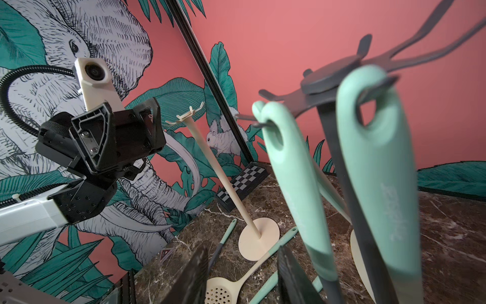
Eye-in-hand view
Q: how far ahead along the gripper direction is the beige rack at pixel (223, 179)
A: 30.2 cm
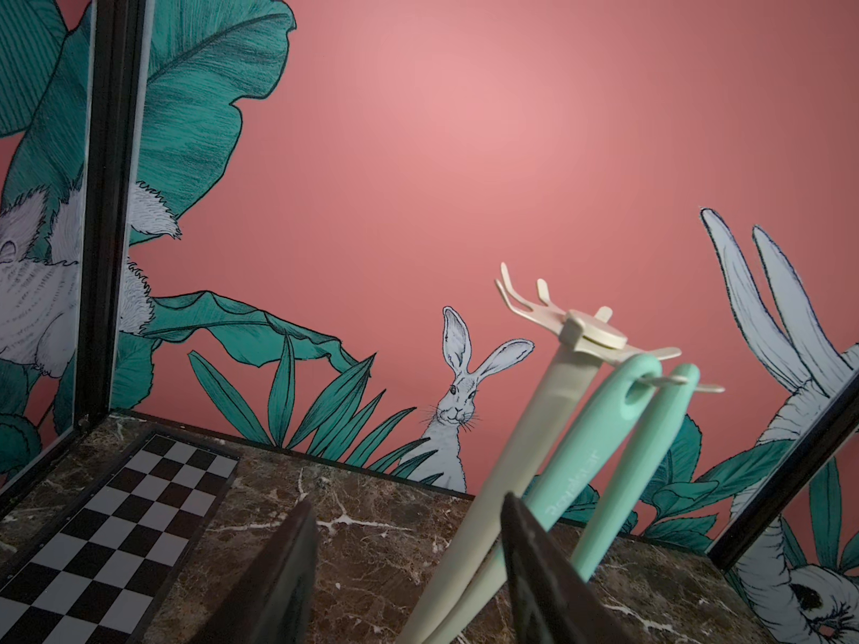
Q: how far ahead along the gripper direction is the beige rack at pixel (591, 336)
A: 6.8 cm
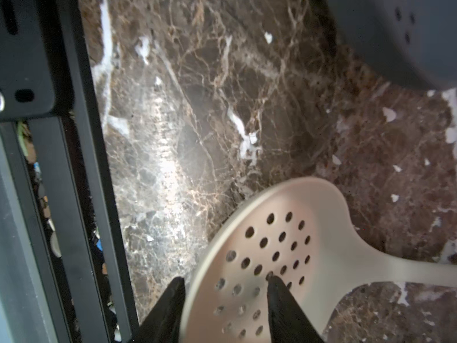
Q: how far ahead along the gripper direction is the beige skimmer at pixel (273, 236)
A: 1.0 cm
